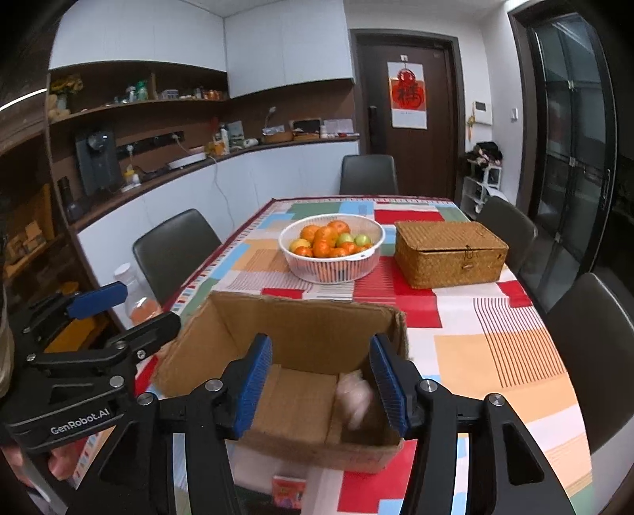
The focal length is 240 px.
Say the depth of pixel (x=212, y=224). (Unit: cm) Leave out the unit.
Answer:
143.1
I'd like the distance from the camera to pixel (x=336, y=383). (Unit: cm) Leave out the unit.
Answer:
32.5
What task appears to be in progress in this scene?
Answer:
An item appears to be being placed into or taken out of an open cardboard box with grippers.
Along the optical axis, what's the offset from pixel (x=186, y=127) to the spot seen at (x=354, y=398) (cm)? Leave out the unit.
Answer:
-125.6
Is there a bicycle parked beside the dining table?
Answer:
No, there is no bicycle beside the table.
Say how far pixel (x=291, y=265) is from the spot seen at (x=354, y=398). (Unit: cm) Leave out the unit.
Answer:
35.3
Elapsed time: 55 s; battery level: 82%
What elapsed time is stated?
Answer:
55 s
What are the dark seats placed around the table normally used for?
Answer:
Sitting at the table
